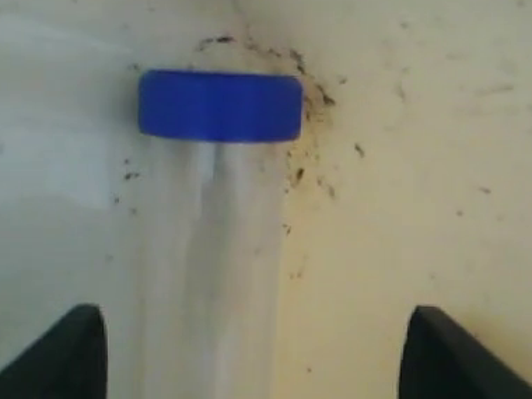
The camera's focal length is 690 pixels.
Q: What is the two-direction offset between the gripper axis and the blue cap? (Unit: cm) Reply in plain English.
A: Pointing the fingers straight at the blue cap calls for a shift of 1.3 cm left and 4.2 cm up.
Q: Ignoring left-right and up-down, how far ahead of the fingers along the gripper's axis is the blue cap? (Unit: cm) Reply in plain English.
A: The remaining forward travel before the fingers are even with the blue cap is 1.4 cm.
